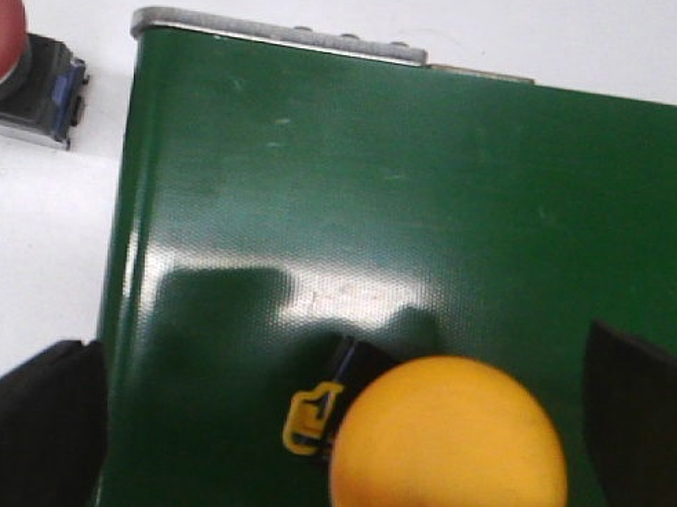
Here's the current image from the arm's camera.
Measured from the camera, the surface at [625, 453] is 4.1 inches away.
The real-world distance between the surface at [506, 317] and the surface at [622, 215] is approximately 1.8 inches.
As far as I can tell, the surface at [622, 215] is 7.6 inches from the camera.
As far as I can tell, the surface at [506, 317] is 7.4 inches from the camera.
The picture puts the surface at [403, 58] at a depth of 7.4 inches.
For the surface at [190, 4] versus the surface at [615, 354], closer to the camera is the surface at [615, 354].
